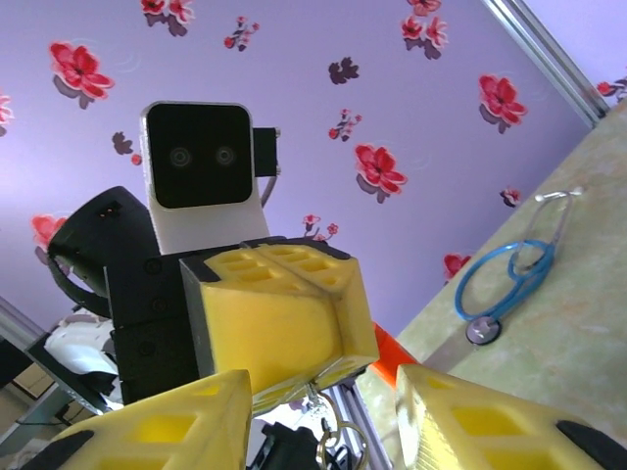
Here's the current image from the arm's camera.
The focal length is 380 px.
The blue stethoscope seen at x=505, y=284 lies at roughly 54.8 centimetres from the camera.
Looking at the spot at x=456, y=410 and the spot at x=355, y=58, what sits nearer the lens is the spot at x=456, y=410.
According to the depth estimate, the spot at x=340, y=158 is 71.6 centimetres from the camera.
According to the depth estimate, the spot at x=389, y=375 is 51.4 centimetres from the camera.
